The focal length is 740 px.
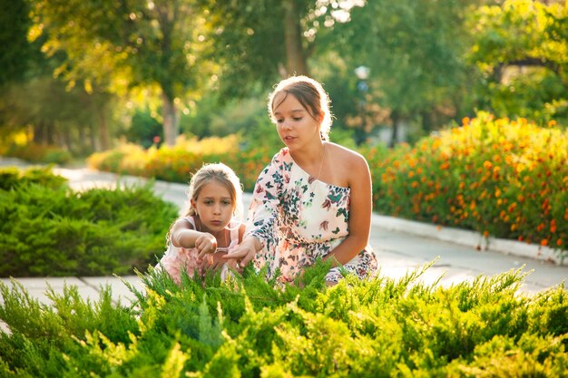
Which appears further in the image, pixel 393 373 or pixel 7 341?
pixel 7 341

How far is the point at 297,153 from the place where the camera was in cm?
466

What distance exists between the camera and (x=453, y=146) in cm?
1167

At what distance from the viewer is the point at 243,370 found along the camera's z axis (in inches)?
106

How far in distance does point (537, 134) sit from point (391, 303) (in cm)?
758

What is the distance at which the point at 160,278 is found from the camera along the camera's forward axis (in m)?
3.91

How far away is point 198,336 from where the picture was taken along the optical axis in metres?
3.08

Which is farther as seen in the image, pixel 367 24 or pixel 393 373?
pixel 367 24

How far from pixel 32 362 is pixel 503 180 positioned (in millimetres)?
7751

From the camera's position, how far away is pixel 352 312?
10.1 feet

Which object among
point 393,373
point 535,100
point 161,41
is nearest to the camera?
point 393,373

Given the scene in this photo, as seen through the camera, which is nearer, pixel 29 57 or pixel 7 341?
pixel 7 341

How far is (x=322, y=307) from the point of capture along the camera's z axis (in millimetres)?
3328

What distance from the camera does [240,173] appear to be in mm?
20734

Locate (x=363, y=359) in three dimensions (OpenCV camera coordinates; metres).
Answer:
(0.29, 0.61, 2.67)

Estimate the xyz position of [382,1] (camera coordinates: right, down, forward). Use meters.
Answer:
(3.27, -6.24, 24.66)

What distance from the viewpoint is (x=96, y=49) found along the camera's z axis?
31.7 meters

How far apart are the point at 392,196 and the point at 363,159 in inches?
348

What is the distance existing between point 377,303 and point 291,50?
70.1ft

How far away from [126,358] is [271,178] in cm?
211

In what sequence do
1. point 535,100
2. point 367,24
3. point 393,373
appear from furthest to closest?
point 367,24 → point 535,100 → point 393,373

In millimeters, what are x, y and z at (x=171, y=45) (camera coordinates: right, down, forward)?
(-4894, -6211, 32156)

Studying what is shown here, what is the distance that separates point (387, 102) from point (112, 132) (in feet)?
85.1
